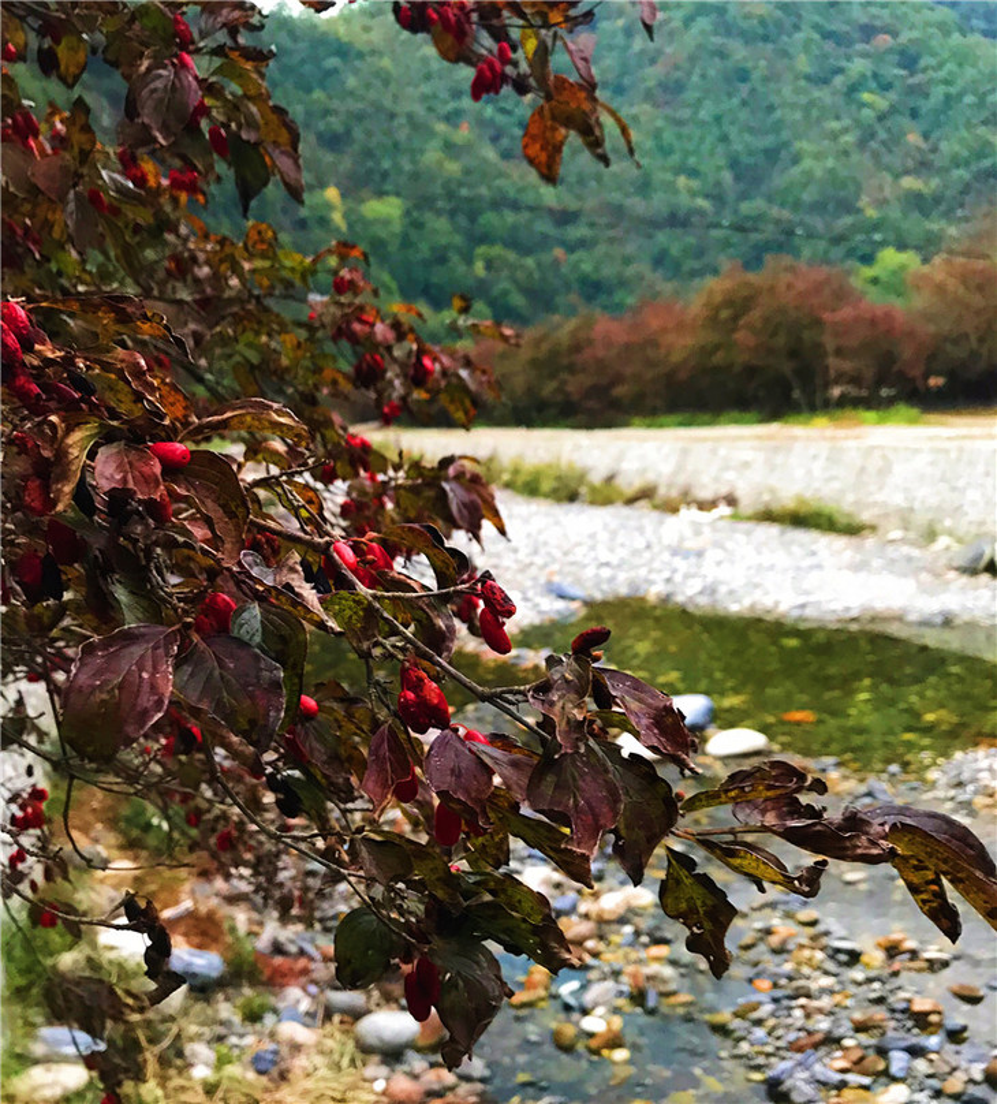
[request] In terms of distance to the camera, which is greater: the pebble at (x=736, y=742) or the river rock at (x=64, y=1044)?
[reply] The pebble
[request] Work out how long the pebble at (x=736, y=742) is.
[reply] 0.18 meters
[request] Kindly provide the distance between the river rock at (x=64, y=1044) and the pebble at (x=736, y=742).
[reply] 2.15 meters
